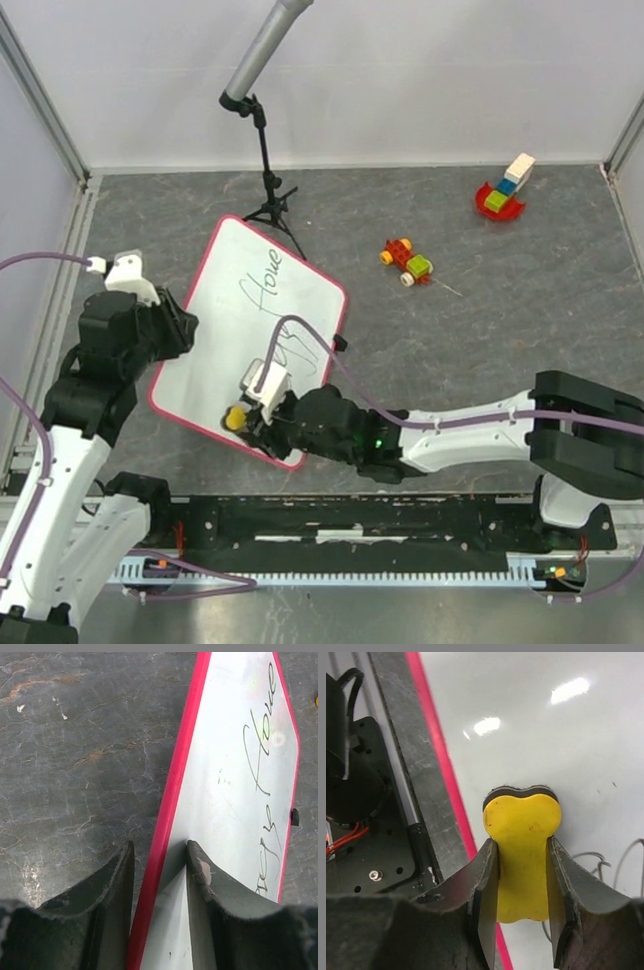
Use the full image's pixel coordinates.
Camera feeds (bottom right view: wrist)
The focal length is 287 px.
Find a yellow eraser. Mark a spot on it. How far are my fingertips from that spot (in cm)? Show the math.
Where the fingertips would meet: pixel (524, 844), depth ≈ 15.0 cm
Yellow eraser: pixel (523, 821), depth ≈ 13.8 cm
Forward = object depth - fingertip depth = 13.8 - 15.0 = -1.2 cm
Right of the fingertips ≈ 0.0 cm
Down from the fingertips ≈ -1.2 cm
Straight-line distance = √(forward² + right² + down²) = √((-1.2)² + 0.0² + (-1.2)²) = 1.7 cm
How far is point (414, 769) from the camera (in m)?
0.303
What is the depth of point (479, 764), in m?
0.147
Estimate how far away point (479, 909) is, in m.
0.070
